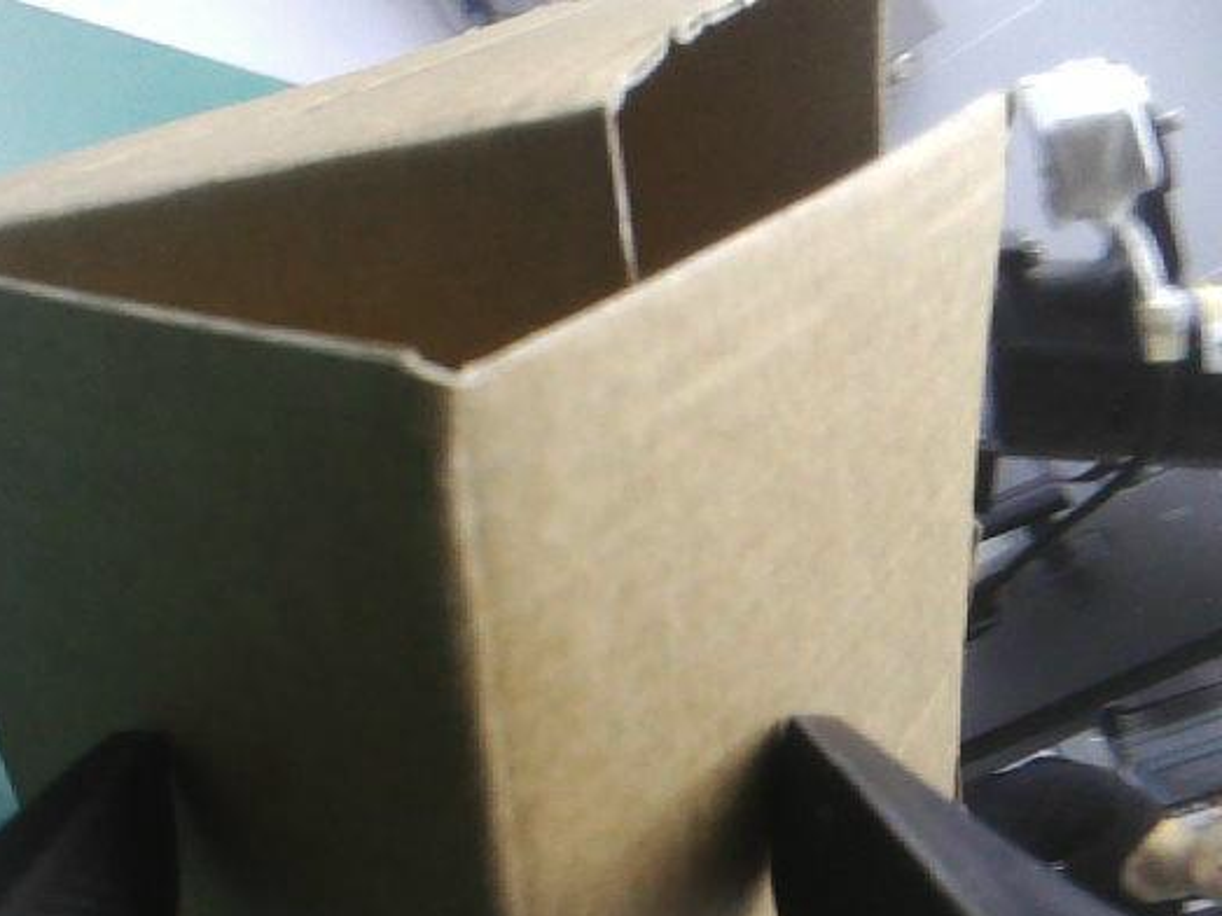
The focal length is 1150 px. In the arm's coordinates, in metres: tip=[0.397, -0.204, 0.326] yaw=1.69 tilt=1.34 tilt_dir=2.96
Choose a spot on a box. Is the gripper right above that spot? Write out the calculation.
Box: at (662, 587)
Where the gripper would land: (478, 805)
Gap right in the picture ~ -0.018 m (measured in the arm's xy plane; from this camera angle, the point appears right of the landing spot)
Gap up in the picture ~ -0.003 m
Picture right, in the arm's axes = (cos(yaw), sin(yaw)) = (cos(1.69), sin(1.69)) = (-0.119, 0.993)
Picture up, in the arm's axes = (-sin(yaw), cos(yaw)) = (-0.993, -0.119)
Move = gap right * picture right + gap up * picture up = -0.018 * (-0.119, 0.993) + (-0.003) * (-0.993, -0.119) = (0.005, -0.018) m
Goal = tip + move = (0.397, -0.204) + (0.005, -0.018) = (0.402, -0.222) m
Length of the move = sqrt(0.005**2 + (-0.018)**2) = 0.019 m
Lined up (within 0.02 m)? 0.019 < 0.02, so yes
